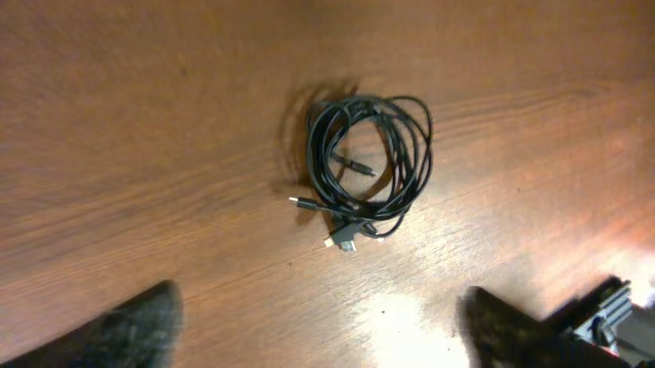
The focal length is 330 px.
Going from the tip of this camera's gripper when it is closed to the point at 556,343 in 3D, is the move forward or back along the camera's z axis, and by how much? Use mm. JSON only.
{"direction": "back", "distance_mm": 32}

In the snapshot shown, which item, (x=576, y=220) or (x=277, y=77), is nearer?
(x=277, y=77)

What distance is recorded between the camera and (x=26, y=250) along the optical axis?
0.21 metres

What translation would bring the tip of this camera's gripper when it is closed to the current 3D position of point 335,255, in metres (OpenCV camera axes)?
(0.007, 0.033, 0.219)

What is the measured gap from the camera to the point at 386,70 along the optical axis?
320mm

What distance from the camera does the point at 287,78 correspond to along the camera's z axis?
0.912 feet

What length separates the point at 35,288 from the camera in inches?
8.53

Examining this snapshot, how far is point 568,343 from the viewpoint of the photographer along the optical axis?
0.207ft

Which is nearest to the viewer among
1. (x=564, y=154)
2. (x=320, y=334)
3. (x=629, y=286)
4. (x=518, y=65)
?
(x=320, y=334)

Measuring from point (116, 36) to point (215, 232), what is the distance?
155mm

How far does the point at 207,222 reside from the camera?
0.26 m

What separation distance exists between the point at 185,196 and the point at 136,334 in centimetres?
19.0

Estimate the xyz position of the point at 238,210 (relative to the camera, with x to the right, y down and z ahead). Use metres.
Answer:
(-0.073, 0.021, 0.271)

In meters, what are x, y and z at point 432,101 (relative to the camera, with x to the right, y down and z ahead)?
(0.109, -0.087, 0.348)

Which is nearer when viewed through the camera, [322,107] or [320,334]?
[322,107]

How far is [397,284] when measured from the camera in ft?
1.15

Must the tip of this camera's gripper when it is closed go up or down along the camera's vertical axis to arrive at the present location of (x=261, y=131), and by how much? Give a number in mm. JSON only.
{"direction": "up", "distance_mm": 77}

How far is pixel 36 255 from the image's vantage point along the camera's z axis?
0.21m

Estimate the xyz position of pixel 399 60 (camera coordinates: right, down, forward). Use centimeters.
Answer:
(7.0, -12.2, 32.6)

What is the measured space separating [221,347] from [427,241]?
22.9cm

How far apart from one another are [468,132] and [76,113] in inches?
14.26

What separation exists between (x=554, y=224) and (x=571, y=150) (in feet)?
0.36

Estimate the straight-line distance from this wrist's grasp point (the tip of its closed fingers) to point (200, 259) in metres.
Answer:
0.20

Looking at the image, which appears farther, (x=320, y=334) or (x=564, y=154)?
(x=564, y=154)

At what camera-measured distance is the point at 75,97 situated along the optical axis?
0.22m

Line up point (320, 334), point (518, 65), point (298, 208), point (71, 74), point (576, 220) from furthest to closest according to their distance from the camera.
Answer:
point (576, 220)
point (518, 65)
point (320, 334)
point (298, 208)
point (71, 74)

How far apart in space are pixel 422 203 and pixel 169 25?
0.918 feet
